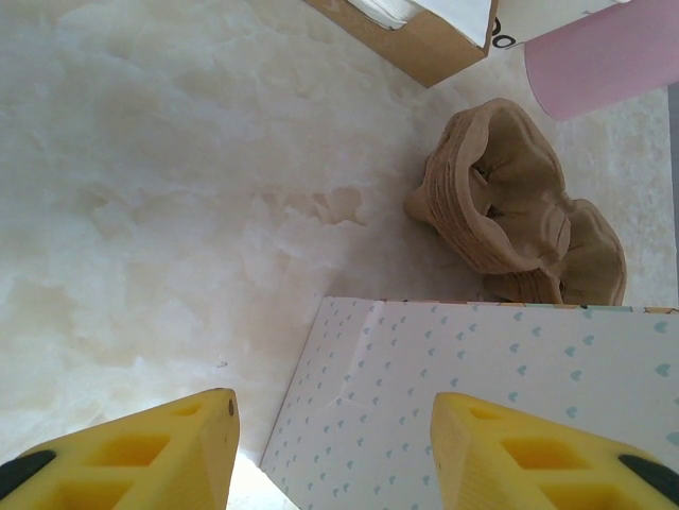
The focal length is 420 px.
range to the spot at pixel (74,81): 20.7 cm
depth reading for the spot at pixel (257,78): 26.1 cm
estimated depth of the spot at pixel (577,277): 36.1 cm
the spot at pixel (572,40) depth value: 38.2 cm
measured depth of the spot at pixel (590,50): 37.3 cm
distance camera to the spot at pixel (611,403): 11.8 cm
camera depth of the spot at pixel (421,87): 33.8 cm
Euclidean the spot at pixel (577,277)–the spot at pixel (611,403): 28.0 cm
